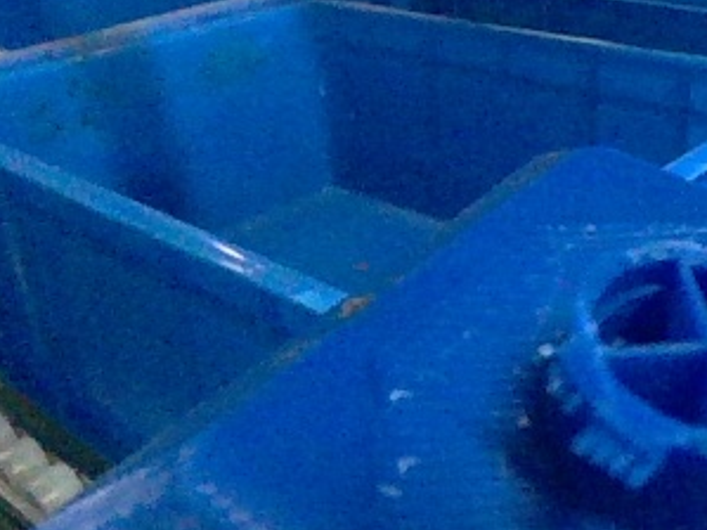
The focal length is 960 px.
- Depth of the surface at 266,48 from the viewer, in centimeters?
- Somewhere near 76.1 centimeters.
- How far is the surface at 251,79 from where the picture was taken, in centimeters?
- It's 76.2 centimeters away.
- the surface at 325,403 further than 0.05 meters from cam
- Yes.
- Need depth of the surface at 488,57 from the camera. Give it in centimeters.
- That's 65.3 centimeters.
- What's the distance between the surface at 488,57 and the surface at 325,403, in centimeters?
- It comes to 57.5 centimeters.
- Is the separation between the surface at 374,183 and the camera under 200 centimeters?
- Yes.
